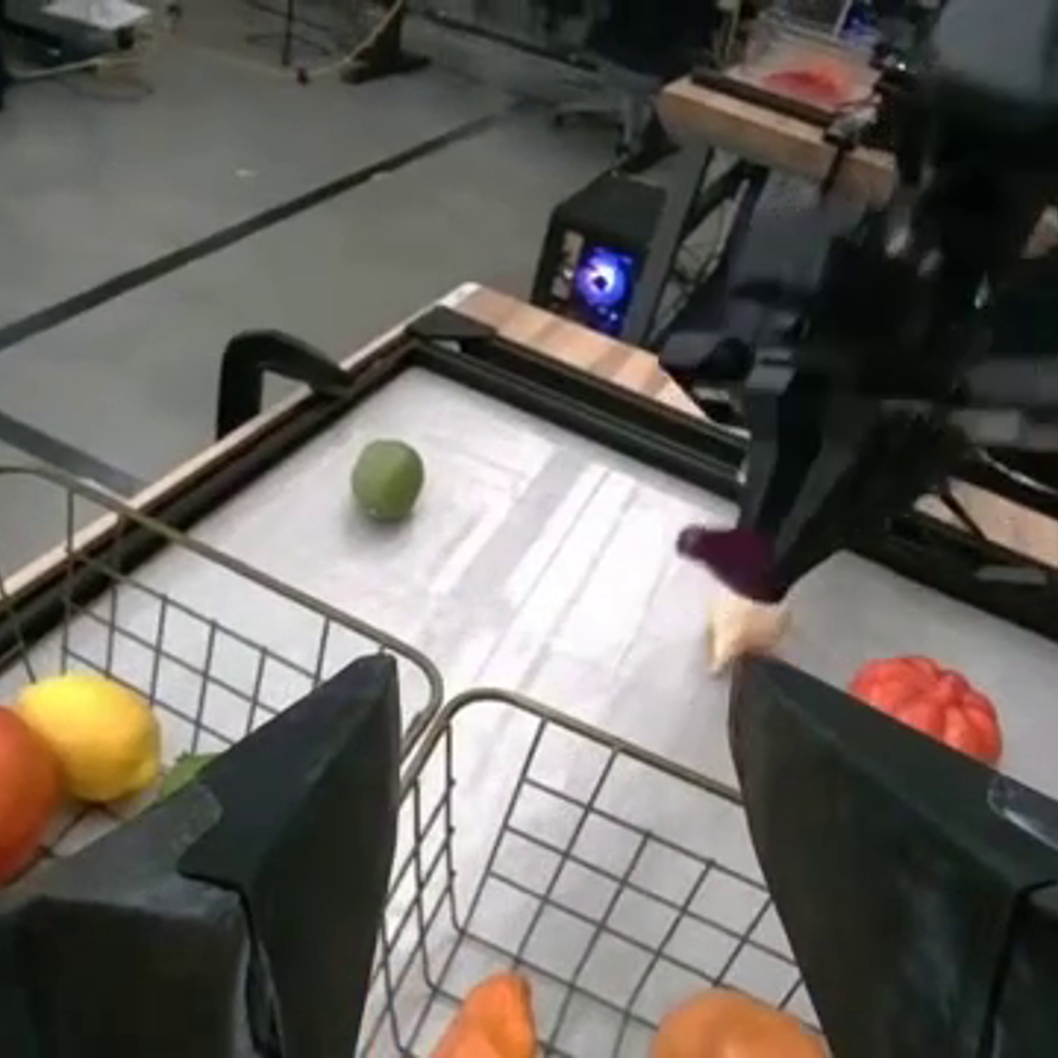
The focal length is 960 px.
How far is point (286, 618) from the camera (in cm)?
54.3
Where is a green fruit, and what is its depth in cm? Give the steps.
Pixel: (389, 471)
Edges: (389, 442), (389, 521)
Span in the image = 521 - 442 = 79 px
Actual span ≈ 5.1 cm
Depth = focal length · actual span / span in the image = 960 · 5.1 / 79 = 62.0 cm
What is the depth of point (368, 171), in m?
3.524
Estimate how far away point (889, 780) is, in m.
0.074
